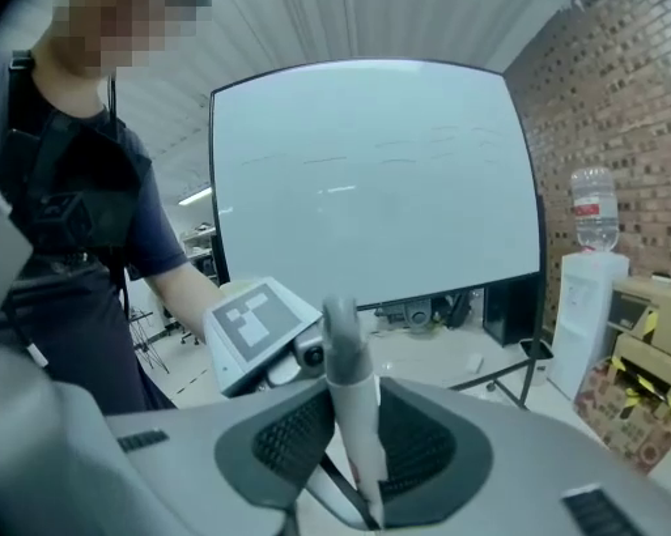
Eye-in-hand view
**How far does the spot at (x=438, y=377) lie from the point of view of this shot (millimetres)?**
1172

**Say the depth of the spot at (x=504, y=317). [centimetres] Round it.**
123

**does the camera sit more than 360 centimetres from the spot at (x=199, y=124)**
no

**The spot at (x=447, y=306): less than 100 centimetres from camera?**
no

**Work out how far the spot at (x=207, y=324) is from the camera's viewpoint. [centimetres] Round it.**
14

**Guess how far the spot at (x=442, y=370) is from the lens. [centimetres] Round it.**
123

